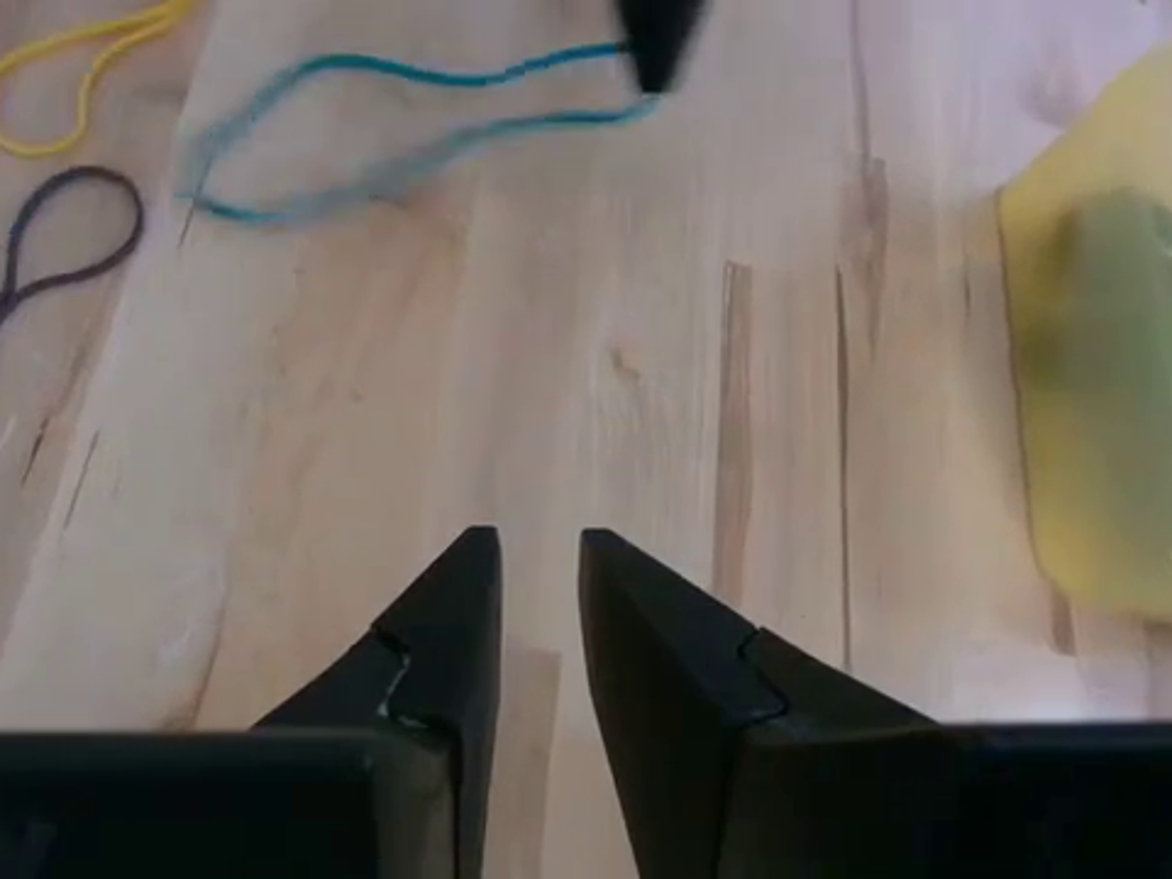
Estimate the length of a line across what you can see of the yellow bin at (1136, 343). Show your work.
True size ≈ 17.9 cm
Opposite edges: (1132, 67), (1132, 614)
Apparent size = 614 − 67 = 547 px
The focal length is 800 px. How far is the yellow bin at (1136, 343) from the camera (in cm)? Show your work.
Distance = focal length × true size ÷ apparent size = 800 × 17.9 ÷ 547 = 26.2 cm
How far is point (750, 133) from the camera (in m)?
0.29
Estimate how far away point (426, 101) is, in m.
0.26
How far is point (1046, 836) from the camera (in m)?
0.04
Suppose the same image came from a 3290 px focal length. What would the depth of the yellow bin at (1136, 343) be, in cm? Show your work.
Distance = focal length × true size ÷ apparent size = 3290 × 17.9 ÷ 547 = 107.7 cm
